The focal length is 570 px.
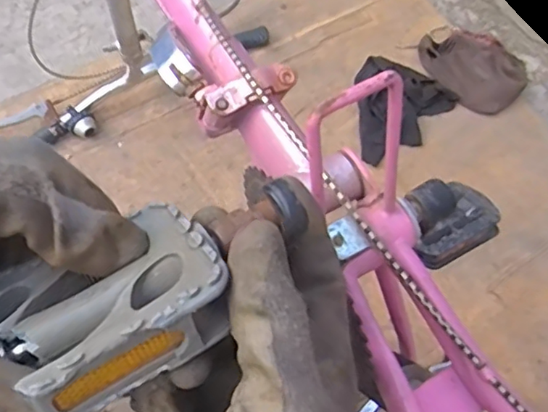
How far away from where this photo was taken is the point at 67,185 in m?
0.21

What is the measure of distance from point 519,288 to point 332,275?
0.76 meters

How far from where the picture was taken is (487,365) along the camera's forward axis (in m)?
0.35

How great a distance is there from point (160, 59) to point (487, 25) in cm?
92.4

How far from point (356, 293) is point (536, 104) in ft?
2.94

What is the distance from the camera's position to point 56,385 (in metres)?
0.17

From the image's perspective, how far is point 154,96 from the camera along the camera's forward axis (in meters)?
1.02

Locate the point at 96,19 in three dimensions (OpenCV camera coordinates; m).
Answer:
(-0.350, -0.368, 1.121)

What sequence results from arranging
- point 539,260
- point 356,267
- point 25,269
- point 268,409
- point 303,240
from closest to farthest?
1. point 268,409
2. point 25,269
3. point 303,240
4. point 356,267
5. point 539,260

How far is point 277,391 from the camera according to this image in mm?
178

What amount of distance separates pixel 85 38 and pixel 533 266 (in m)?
0.91

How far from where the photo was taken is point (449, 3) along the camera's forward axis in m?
1.19

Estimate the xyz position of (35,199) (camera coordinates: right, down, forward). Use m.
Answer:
(-0.078, -0.002, 0.185)

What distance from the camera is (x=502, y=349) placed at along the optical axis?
0.86 meters

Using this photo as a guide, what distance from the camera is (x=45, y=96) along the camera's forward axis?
999 mm

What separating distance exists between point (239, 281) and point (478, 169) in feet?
2.94

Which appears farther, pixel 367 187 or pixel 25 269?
pixel 367 187

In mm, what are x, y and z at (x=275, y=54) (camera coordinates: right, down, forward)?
(2, -287, 1076)

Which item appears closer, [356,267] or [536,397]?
[356,267]

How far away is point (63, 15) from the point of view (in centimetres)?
113.3

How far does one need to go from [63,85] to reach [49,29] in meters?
0.17

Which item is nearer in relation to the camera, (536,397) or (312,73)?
(536,397)

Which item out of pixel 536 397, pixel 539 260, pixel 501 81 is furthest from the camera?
pixel 501 81
